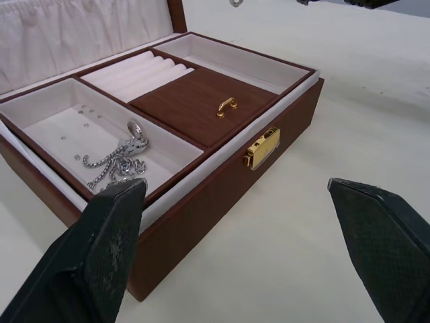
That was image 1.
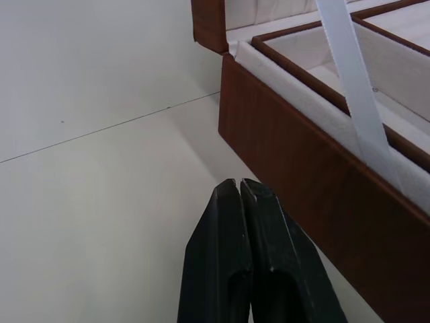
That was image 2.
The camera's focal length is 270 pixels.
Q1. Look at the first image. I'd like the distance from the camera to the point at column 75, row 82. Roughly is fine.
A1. 22 cm or so.

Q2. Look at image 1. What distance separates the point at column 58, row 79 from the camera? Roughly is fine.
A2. 22 cm.

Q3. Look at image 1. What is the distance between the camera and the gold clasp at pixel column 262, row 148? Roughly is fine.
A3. Roughly 18 cm.

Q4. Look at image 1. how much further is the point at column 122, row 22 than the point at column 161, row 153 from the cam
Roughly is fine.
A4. Estimated 9 cm.

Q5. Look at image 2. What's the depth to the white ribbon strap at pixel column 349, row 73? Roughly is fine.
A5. I'd say 8 cm.

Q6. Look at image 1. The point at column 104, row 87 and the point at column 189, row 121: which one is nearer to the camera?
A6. The point at column 189, row 121 is nearer the lens.

